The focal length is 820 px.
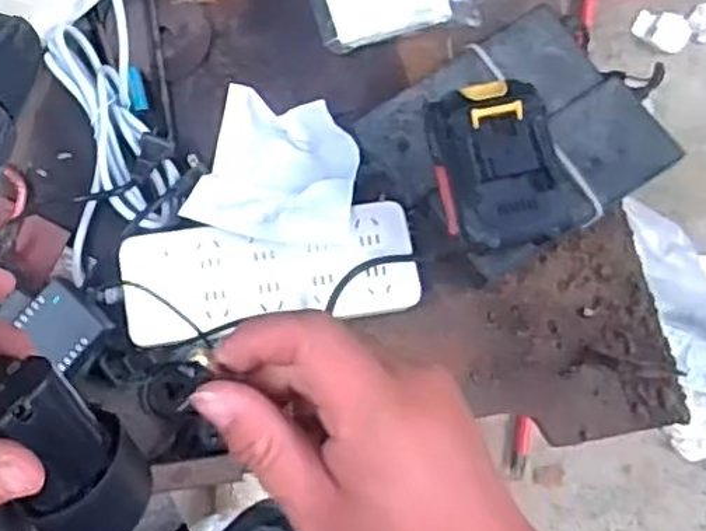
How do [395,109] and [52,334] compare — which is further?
[395,109]

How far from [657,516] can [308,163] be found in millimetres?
1027

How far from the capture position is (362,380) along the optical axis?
0.286 m

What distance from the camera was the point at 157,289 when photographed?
2.007 ft

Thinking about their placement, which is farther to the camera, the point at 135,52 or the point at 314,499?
the point at 135,52

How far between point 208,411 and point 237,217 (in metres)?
0.342

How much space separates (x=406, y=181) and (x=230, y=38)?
0.199m

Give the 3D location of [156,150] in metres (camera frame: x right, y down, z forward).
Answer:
(-0.156, -0.091, 0.629)

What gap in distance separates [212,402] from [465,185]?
32.1 cm

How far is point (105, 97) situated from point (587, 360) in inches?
17.05

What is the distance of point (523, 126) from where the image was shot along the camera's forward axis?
0.581 meters

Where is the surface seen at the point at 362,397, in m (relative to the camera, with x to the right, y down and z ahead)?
(0.002, 0.044, 0.285)

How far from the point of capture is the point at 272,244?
629mm

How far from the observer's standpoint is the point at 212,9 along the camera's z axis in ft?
2.248

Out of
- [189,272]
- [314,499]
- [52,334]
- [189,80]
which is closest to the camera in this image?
[314,499]

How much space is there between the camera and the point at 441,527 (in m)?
0.295

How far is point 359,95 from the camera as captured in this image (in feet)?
2.221

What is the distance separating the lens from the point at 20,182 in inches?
25.40

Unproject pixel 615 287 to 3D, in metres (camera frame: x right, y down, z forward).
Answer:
(0.202, 0.015, 0.693)

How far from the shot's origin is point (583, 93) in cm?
65.1

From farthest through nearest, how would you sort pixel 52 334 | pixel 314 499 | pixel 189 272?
pixel 189 272 > pixel 52 334 > pixel 314 499

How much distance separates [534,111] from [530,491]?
3.105 feet

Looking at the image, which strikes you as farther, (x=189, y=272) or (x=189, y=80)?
(x=189, y=80)
